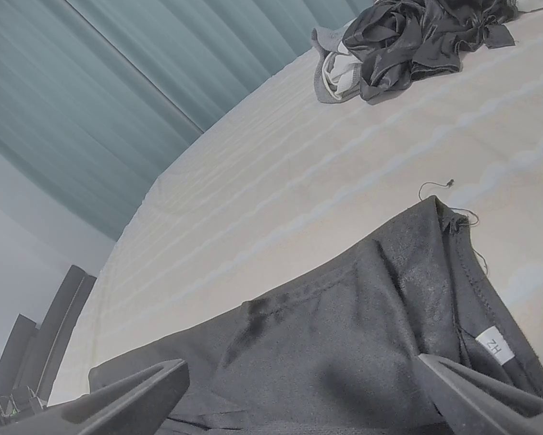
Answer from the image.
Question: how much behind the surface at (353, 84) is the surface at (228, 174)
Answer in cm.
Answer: About 16.7 cm.

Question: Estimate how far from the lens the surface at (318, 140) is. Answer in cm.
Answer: Estimated at 35.4 cm.

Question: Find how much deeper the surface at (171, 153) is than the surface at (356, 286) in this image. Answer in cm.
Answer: Depth difference is 165.6 cm.

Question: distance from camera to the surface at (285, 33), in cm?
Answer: Somewhere near 128.0 cm.

